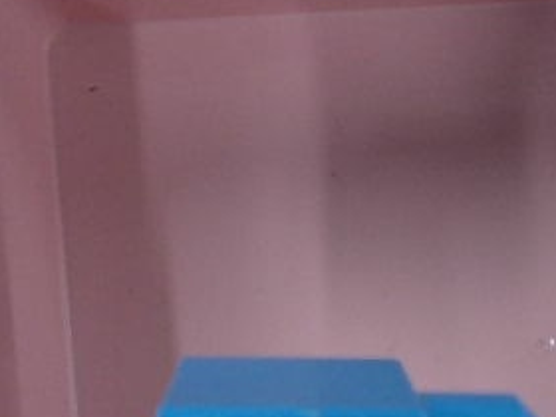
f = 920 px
Checking: how far is pixel x=481, y=134 from my camera right now?
Answer: 299 millimetres
how much behind pixel x=169, y=398 is pixel x=419, y=18
Answer: 169 millimetres
Distance of pixel x=394, y=255 from the lens?
Answer: 298 millimetres
Is it pixel x=38, y=342 or pixel x=414, y=145 that's closer to the camera?
Answer: Pixel x=38, y=342
Find the depth of pixel x=229, y=290.
Answer: 294 millimetres
